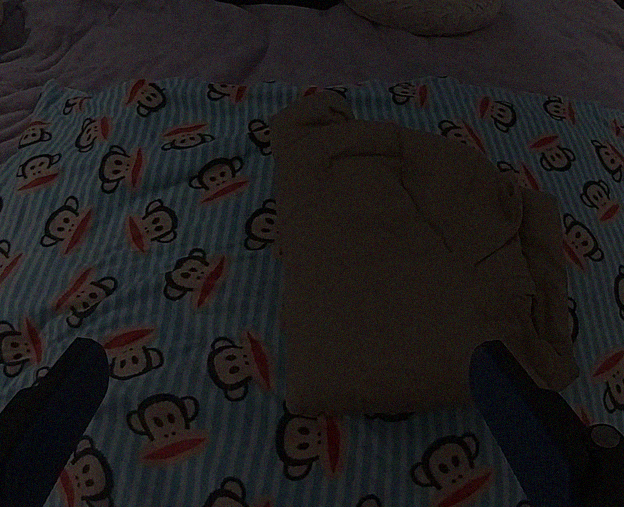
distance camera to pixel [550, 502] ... 7 cm.
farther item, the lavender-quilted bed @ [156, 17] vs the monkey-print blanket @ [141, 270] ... The lavender-quilted bed.
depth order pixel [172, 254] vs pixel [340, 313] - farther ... Pixel [172, 254].
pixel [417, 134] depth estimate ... 45 cm.
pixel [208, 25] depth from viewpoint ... 80 cm.
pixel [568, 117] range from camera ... 65 cm.
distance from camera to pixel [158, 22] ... 82 cm.
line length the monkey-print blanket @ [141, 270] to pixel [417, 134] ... 35 cm.
